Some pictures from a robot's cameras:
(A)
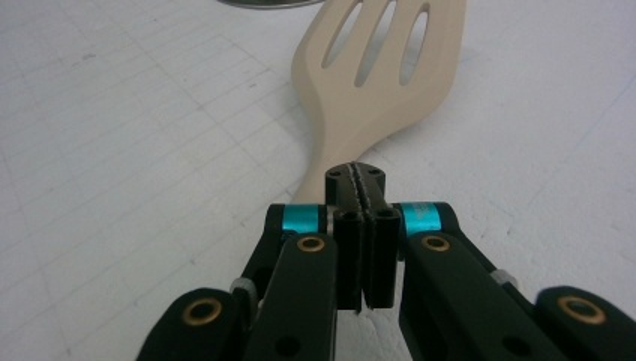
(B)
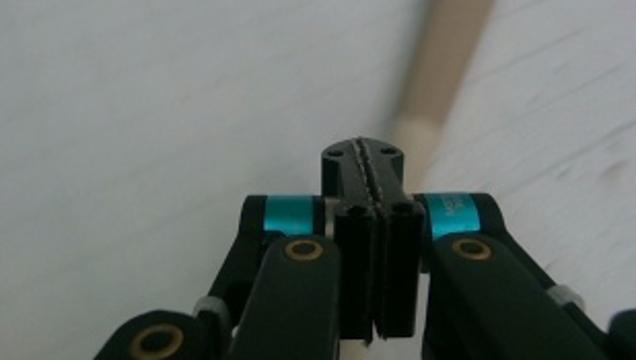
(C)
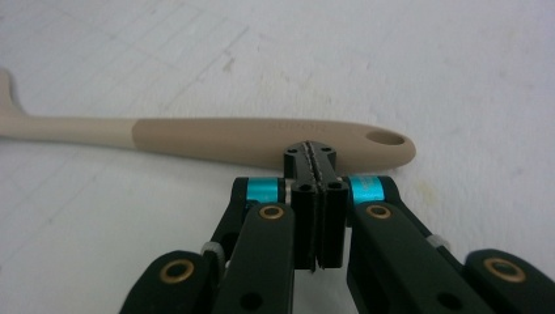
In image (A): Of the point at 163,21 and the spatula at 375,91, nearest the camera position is the spatula at 375,91.
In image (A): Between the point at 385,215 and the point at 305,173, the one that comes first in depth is the point at 385,215.
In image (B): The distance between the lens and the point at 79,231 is 13.1 cm.
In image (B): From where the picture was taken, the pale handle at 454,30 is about 16.4 cm away.
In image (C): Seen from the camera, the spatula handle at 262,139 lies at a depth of 9.8 cm.
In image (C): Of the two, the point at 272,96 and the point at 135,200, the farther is the point at 272,96.
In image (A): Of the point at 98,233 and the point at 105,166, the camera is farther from the point at 105,166.
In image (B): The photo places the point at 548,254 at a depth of 13.1 cm.
